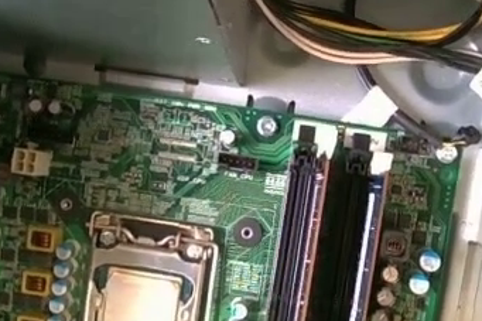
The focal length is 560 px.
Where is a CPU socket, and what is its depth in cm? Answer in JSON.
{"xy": [154, 267], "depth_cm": 22.4}
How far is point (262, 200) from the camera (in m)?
0.227
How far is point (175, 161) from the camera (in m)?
0.227
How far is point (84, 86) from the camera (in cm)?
22.7
